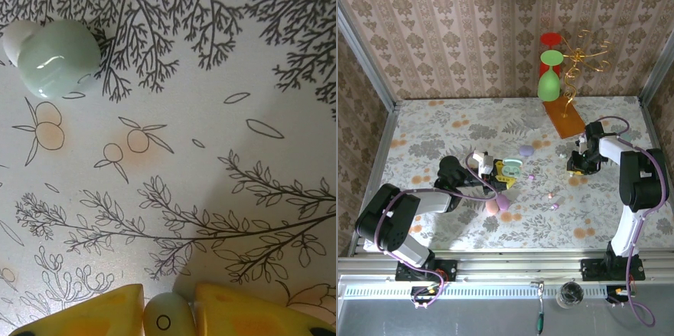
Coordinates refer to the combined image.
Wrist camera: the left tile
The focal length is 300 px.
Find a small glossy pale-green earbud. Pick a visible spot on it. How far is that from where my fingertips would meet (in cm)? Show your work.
Where the fingertips would meet: pixel (170, 297), depth: about 9.3 cm
Small glossy pale-green earbud: pixel (169, 333), depth: about 8.4 cm
Ahead = object depth - fingertip depth = 8.4 - 9.3 = -0.9 cm
Right of the fingertips: about -0.1 cm
Down from the fingertips: about 0.7 cm
Distance = sqrt(ahead^2 + right^2 + down^2) = sqrt((-0.9)^2 + (-0.1)^2 + 0.7^2) = 1.1 cm
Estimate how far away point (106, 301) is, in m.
0.078
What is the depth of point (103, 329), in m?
0.072
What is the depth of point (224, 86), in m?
0.070
